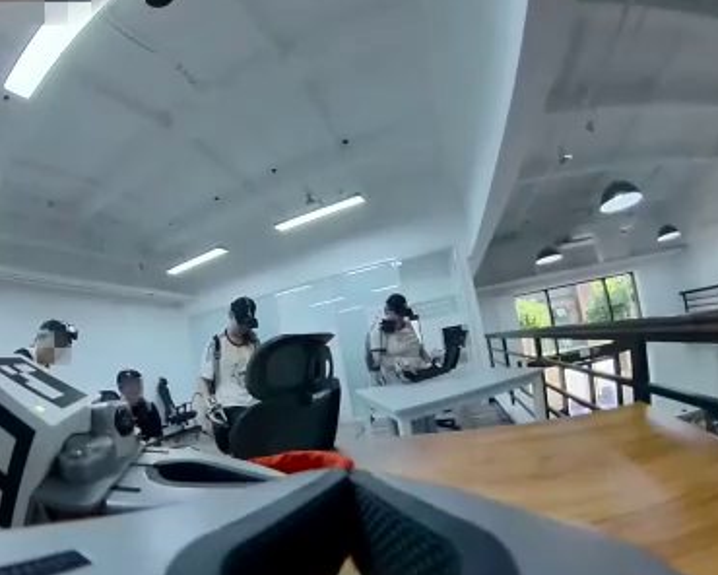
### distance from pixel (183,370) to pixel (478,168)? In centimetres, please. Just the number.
572.5

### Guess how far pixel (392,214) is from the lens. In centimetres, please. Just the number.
450.3

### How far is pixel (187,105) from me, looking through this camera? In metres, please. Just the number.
2.539

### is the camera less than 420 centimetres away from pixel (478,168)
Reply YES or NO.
YES.

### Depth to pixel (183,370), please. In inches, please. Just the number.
196.4

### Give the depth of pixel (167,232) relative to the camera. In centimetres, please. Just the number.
451.7

